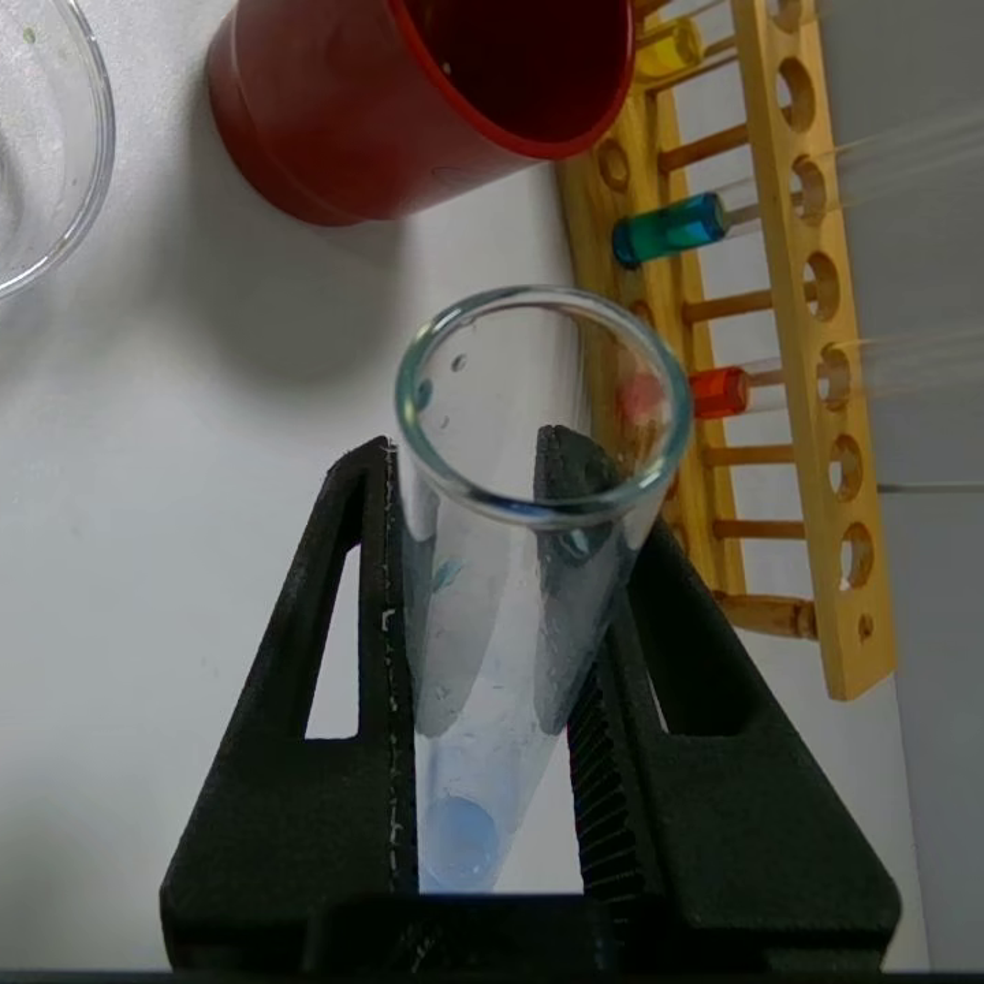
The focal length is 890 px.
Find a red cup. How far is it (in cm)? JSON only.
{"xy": [391, 100], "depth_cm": 19.4}
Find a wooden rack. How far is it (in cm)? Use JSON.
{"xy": [622, 179], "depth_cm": 33.7}
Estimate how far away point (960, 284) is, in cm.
43.1
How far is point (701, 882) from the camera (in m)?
0.07
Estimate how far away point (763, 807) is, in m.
0.08
